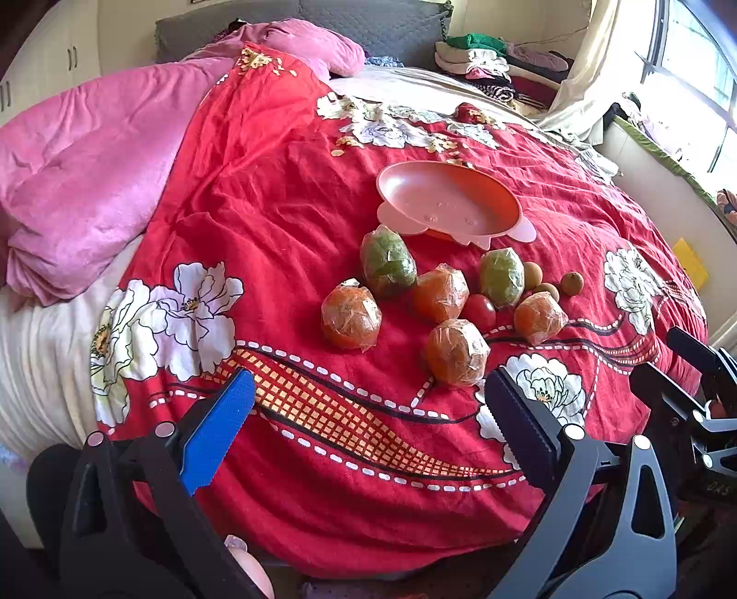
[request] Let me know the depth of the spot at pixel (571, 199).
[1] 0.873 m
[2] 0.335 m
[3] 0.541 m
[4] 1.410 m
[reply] [2]
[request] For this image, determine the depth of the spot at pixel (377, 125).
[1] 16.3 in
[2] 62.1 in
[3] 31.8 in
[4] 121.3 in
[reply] [1]
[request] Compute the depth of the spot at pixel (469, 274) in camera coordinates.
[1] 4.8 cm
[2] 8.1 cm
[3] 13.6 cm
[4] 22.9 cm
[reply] [4]
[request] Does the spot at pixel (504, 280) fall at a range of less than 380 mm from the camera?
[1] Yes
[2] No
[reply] [1]
